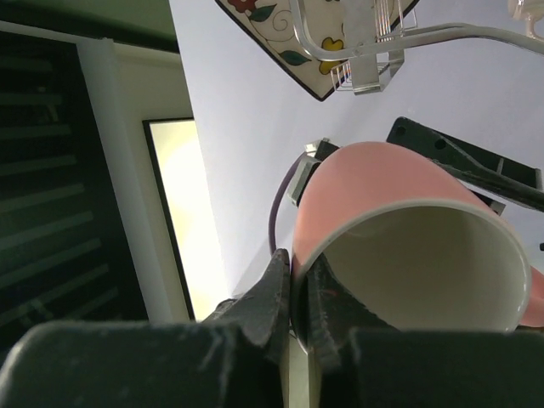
Distance of the surface at (254,255) from the lens? Use mm.
About 1069 millimeters
Distance of the surface at (131,92) from the lens? Use mm.
About 2174 millimeters
Distance of the surface at (513,62) from the lens? Use mm.
About 681 millimeters
Distance of the surface at (220,370) from the lens? Use mm.
About 32 millimeters
Distance of the surface at (246,321) from the lens? Use mm.
About 75 millimeters
Distance of the surface at (379,71) from the lens? Use mm.
About 377 millimeters
